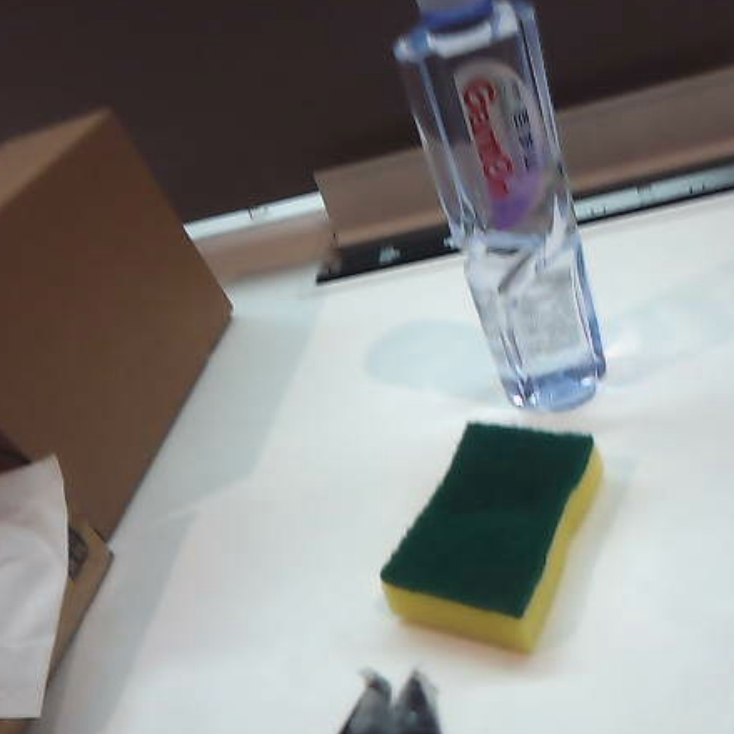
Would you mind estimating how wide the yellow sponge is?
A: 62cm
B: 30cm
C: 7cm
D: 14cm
C
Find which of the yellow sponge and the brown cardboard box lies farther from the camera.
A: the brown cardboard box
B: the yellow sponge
A
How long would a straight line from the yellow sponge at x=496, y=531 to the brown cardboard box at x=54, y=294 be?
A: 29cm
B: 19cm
A
